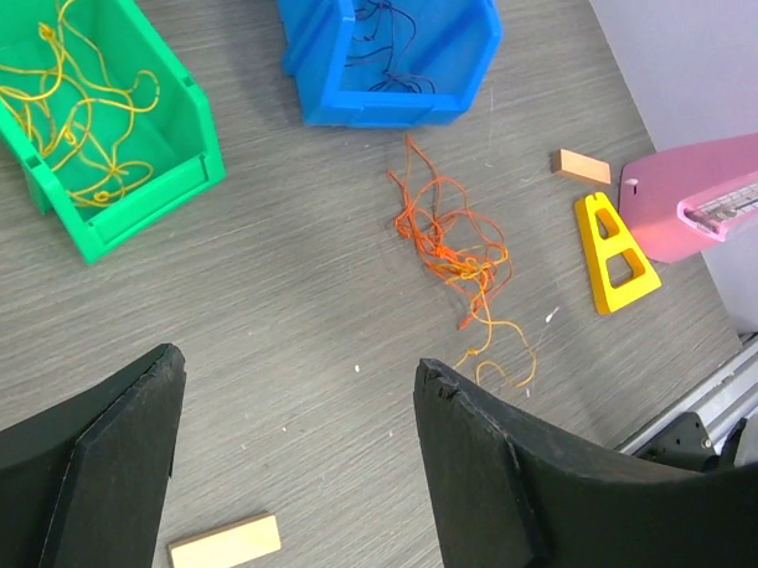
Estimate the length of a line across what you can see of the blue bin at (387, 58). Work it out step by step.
Real size: about 17.6 cm
Edge pixels: (283, 63), (489, 63)
Apparent size = 489 - 283 = 206 px
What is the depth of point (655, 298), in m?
0.62
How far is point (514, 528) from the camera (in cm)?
7.9
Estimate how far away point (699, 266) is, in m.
0.66
